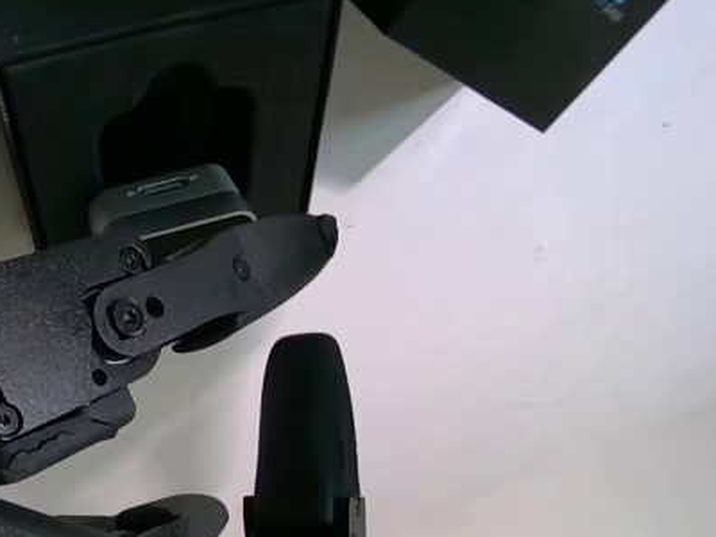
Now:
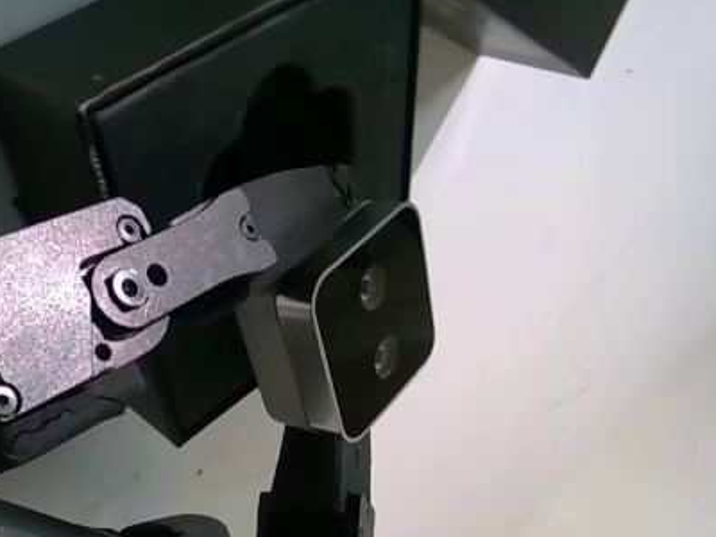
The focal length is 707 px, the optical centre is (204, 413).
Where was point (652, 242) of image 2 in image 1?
[668, 291]
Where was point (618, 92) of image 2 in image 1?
[646, 141]
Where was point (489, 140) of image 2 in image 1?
[476, 150]
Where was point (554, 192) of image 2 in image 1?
[548, 214]
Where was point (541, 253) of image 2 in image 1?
[523, 264]
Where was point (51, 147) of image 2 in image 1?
out of view
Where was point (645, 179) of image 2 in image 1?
[668, 230]
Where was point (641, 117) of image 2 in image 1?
[673, 171]
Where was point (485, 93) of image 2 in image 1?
[478, 108]
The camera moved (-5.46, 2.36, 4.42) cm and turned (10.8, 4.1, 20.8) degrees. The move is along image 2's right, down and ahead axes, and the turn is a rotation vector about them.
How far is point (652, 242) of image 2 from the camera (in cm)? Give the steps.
Match in image 1: (668, 291)
Lens distortion: small
With the camera's turn undone = (668, 291) rotated by (-10.8, -4.1, -20.8) degrees = (542, 289)
Parallax in x = 542 - 652 = -110 px
Pixels from centre = 542 - 204 = 338 px
Depth = (focal length · move right - pixels from centre · move ahead) / parallax = (707 · (-5.46) - 338 · 4.42) / (-110) = (-3860.22 - 1493.96) / (-110) = -5354.18 / (-110) = 48.7 cm
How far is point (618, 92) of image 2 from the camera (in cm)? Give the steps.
Match in image 1: (646, 141)
Lens distortion: small
With the camera's turn undone = (646, 141) rotated by (-10.8, -4.1, -20.8) degrees = (464, 175)
Parallax in x = 464 - 618 = -154 px
Pixels from centre = 464 - 204 = 260 px
Depth = (focal length · move right - pixels from centre · move ahead) / parallax = (707 · (-5.46) - 260 · 4.42) / (-154) = (-3860.22 - 1149.2) / (-154) = -5009.42 / (-154) = 32.5 cm
